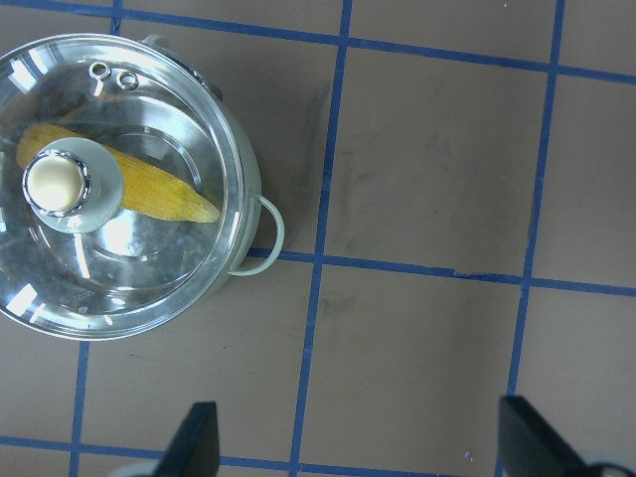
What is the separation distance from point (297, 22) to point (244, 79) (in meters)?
0.084

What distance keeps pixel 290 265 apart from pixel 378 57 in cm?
24.8

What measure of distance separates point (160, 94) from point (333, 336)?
0.999 feet

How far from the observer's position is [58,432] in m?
0.509

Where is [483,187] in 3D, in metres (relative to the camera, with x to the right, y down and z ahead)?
(0.179, -0.054, 0.515)

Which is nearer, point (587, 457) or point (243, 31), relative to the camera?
point (243, 31)

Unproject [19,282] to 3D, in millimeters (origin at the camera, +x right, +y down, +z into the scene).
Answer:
(-255, 39, 382)

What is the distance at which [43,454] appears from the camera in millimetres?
510

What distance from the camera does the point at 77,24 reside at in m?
0.485

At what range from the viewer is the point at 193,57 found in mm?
493

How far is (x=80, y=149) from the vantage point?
12.66 inches

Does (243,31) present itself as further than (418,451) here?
No

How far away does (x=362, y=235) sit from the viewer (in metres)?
0.512

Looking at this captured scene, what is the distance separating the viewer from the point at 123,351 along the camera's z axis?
50.7 centimetres

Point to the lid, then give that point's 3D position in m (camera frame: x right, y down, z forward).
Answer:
(150,259), at (-0.162, 0.023, 0.428)

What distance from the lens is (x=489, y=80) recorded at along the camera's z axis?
508 millimetres

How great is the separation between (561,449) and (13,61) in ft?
1.402
